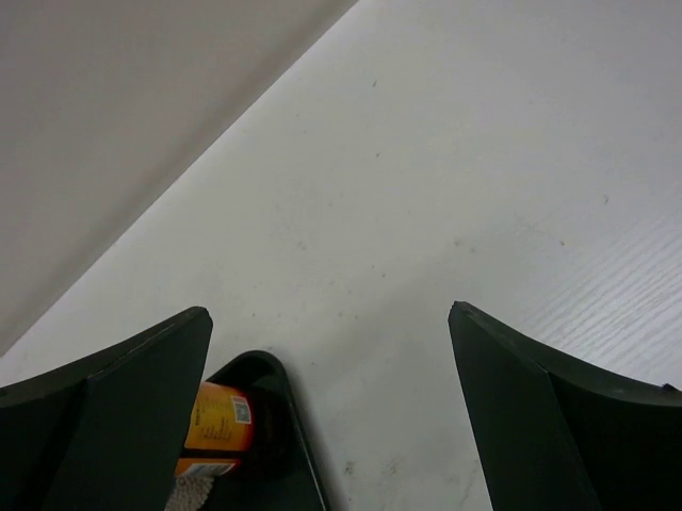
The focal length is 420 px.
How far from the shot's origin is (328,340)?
1.071 ft

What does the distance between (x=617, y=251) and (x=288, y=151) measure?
1.052 feet

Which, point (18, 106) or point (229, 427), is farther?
point (18, 106)

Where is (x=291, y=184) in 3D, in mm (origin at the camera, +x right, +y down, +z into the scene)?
(-52, -75, 424)

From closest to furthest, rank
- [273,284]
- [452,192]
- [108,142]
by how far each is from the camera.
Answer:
[452,192]
[273,284]
[108,142]

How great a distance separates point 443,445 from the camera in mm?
252

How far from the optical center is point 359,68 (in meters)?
0.440

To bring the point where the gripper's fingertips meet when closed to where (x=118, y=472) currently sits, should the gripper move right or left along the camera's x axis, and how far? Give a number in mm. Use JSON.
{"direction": "left", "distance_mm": 43}

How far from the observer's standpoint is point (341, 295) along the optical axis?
337mm

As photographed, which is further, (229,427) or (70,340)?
(70,340)

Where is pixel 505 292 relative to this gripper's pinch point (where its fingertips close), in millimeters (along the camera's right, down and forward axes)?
(109, 2, 119)

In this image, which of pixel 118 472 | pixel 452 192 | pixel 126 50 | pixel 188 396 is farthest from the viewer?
pixel 126 50

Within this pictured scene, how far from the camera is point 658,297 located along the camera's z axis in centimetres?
22.3

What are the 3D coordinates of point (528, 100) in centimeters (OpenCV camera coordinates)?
(14.0, -12.1, 31.6)

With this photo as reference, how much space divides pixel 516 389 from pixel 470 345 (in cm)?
3.2

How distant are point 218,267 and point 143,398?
0.346 m

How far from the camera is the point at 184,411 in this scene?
12.4cm

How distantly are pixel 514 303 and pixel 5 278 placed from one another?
0.673 m

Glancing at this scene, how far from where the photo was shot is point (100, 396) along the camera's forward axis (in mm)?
83

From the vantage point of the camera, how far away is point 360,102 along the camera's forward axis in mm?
417

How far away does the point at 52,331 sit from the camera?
0.579 metres

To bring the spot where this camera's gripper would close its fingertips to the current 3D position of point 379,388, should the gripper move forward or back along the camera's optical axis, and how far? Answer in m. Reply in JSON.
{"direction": "forward", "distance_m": 0.139}

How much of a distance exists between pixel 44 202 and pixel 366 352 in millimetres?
483

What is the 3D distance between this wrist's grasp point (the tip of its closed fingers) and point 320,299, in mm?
199

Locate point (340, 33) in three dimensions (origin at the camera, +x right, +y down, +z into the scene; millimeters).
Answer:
(-3, -264, 486)

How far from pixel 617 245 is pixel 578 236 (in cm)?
2.2

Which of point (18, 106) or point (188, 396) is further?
point (18, 106)
